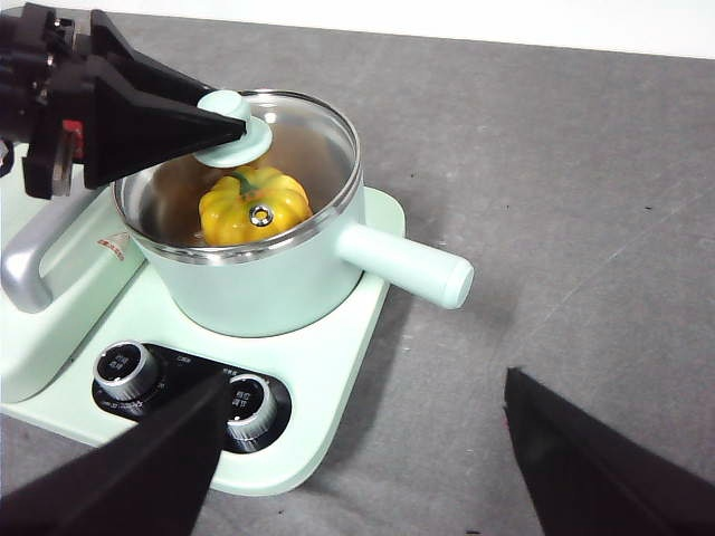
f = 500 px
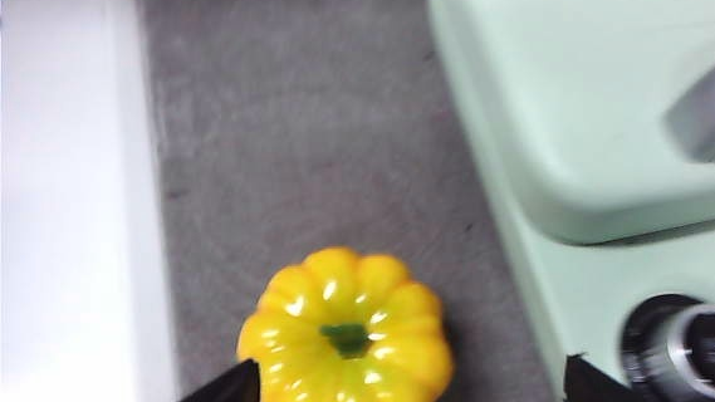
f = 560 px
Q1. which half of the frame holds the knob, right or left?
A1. Right.

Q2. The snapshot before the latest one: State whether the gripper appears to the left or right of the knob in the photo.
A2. Right.

